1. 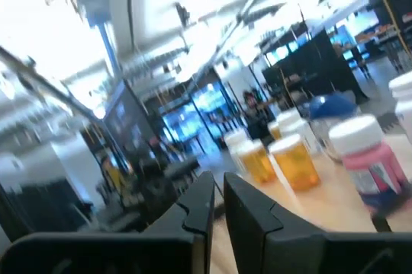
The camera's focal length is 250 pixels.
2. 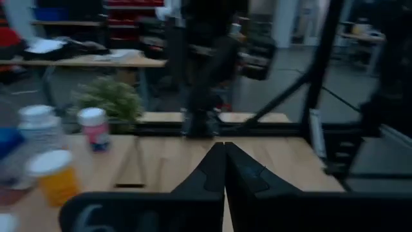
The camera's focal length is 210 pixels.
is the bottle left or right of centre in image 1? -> right
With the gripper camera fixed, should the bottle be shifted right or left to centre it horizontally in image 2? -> right
